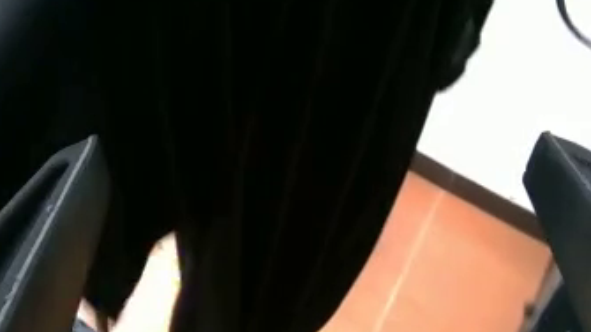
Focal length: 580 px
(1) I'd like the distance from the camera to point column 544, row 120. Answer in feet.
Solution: Approximately 4.8 feet
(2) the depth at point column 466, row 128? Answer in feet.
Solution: Approximately 5.3 feet
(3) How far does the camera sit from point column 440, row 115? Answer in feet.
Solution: Approximately 5.3 feet
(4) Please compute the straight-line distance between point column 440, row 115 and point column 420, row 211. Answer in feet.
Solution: Approximately 0.9 feet
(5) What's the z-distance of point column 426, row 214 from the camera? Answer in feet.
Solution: Approximately 5.5 feet
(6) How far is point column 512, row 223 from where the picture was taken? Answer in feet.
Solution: Approximately 5.6 feet
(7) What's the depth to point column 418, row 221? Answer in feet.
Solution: Approximately 5.5 feet
